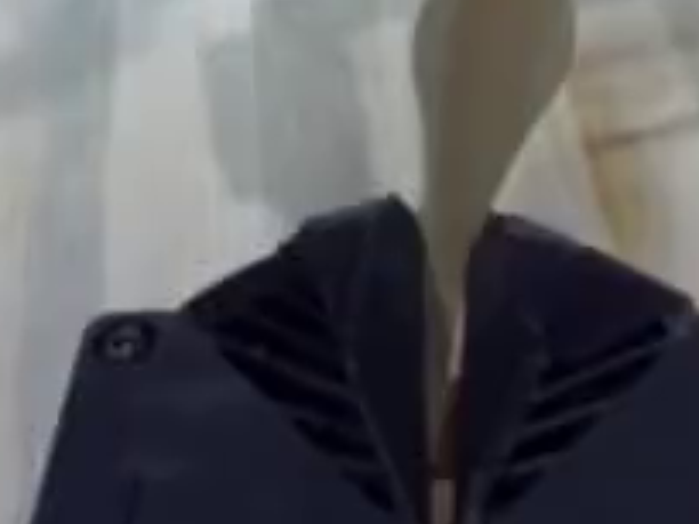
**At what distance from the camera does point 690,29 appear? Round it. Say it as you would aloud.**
Fourteen inches.

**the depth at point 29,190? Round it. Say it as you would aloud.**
Fifteen inches.

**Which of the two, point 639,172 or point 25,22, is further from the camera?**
Point 25,22.

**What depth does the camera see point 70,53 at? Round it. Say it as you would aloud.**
Sixteen inches.

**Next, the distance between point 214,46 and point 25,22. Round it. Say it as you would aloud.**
Three inches.

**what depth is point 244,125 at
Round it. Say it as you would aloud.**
Fifteen inches.

